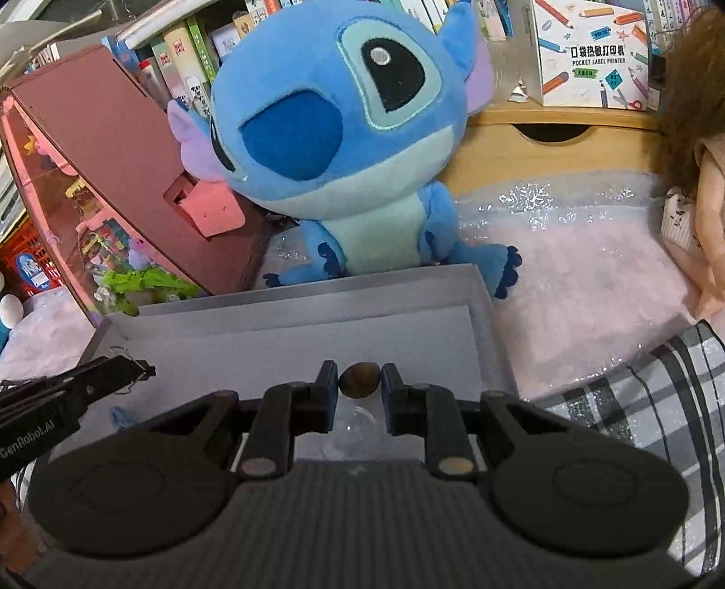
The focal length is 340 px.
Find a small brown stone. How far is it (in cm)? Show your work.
Location: (359, 379)
Edge pixels: (360, 362), (360, 398)
Span in the image = 398 - 362 = 36 px
Physical span ≈ 1.9 cm
Distance from the camera = focal length × physical span / span in the image = 340 × 1.9 / 36 = 17.9 cm
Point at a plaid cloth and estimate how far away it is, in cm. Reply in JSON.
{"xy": [635, 408], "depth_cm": 11.6}
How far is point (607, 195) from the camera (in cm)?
22.4
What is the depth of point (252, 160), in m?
0.146
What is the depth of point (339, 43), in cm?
11.1
